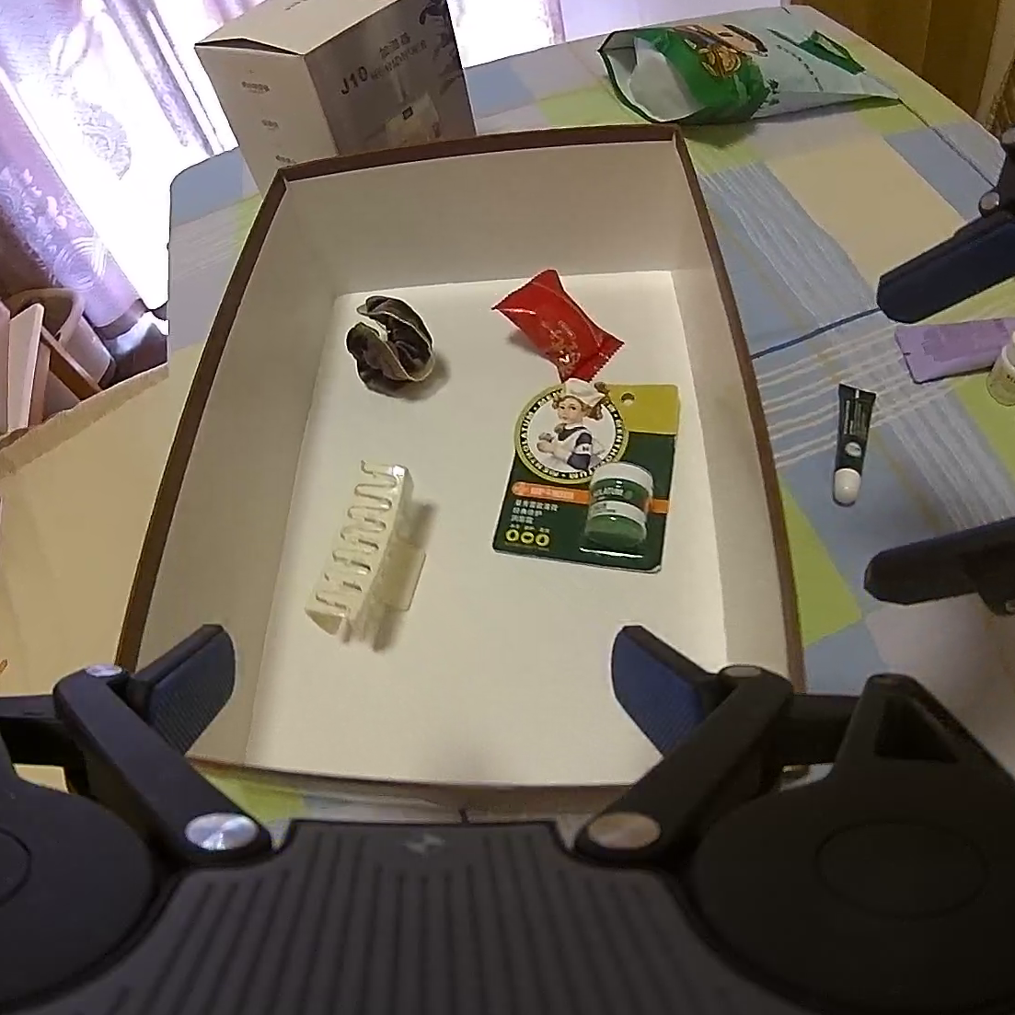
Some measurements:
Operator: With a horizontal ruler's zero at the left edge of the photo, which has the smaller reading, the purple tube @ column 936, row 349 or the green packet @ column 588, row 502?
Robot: the green packet
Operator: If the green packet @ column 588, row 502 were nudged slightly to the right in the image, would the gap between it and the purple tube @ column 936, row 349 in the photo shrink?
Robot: yes
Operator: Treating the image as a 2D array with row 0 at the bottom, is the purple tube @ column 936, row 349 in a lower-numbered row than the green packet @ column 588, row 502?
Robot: no
